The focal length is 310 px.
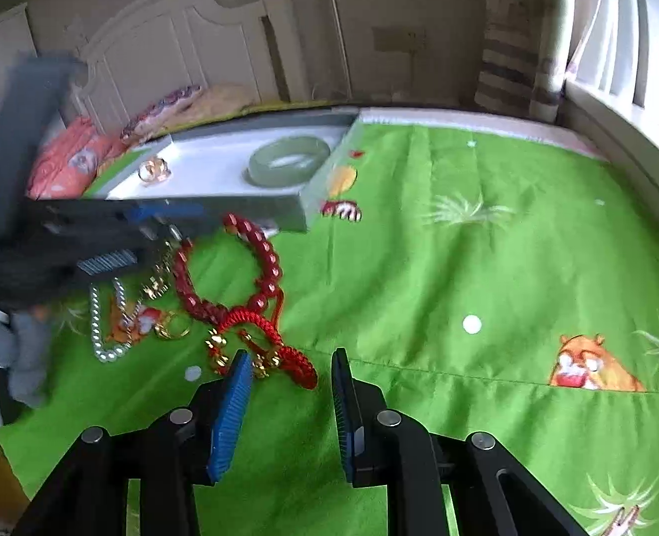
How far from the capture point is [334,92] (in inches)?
39.30

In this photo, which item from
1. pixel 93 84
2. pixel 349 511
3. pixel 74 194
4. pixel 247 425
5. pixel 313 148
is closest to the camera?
pixel 349 511

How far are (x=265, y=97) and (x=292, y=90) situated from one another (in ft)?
0.435

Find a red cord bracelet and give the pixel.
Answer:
[276, 353]

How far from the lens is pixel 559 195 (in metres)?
0.209

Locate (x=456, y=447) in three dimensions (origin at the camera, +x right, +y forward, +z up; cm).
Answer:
(3.3, 6.4, -4.5)

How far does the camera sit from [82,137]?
0.914m

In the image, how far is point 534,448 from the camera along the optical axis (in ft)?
0.304

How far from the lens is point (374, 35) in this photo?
0.814 m

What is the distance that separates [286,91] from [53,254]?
3.808 feet

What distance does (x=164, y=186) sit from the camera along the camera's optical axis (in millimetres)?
318

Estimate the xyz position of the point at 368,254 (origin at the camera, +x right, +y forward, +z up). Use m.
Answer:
(0.024, 0.190, 0.009)

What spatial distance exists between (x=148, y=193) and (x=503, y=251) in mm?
367

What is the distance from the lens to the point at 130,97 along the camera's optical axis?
3.907ft

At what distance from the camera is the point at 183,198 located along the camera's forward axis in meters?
0.225

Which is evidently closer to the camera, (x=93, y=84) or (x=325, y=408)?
(x=325, y=408)

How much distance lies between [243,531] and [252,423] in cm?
5.2

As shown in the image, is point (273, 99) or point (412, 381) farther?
point (273, 99)
